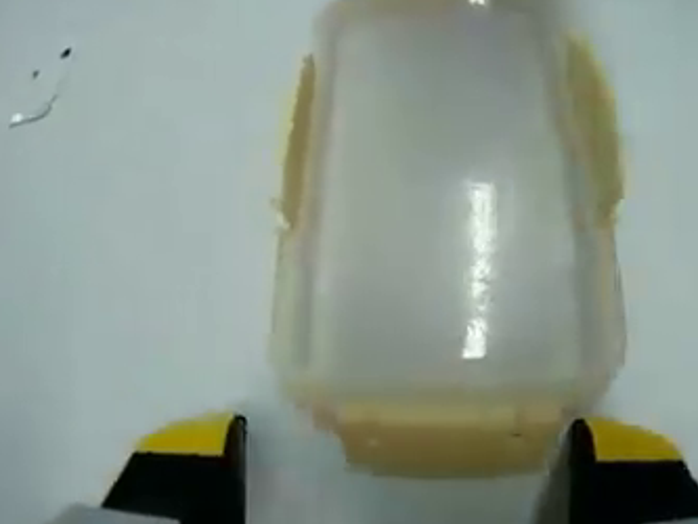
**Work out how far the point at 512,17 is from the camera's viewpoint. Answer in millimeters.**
163 millimeters.

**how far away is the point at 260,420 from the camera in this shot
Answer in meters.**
0.141 meters.

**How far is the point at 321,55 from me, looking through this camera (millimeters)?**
180 millimeters.

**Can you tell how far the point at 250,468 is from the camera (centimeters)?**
13.7 centimeters.

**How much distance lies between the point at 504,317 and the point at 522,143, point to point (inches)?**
2.5 inches.

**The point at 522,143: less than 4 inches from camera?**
No.

